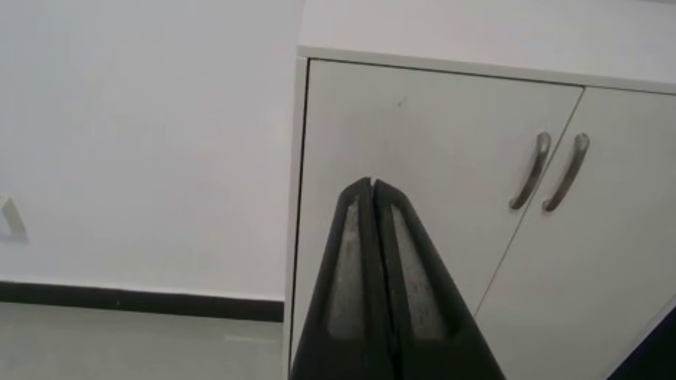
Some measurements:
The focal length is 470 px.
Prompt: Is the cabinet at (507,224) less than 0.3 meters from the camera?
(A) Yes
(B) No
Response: (B) No

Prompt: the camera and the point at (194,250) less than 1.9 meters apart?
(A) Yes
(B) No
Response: (A) Yes

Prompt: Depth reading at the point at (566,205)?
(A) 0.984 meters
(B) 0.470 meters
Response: (B) 0.470 meters

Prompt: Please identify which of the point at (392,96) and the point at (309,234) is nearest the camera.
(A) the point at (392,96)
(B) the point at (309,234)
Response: (A) the point at (392,96)

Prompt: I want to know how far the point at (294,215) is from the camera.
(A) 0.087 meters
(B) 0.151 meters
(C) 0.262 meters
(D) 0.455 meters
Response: (D) 0.455 meters

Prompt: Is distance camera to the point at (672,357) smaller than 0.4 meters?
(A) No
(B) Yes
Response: (A) No

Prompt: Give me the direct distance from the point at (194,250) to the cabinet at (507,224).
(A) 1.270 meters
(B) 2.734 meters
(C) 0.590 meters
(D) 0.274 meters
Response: (C) 0.590 meters

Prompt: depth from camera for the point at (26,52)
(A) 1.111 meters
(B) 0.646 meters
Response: (B) 0.646 meters

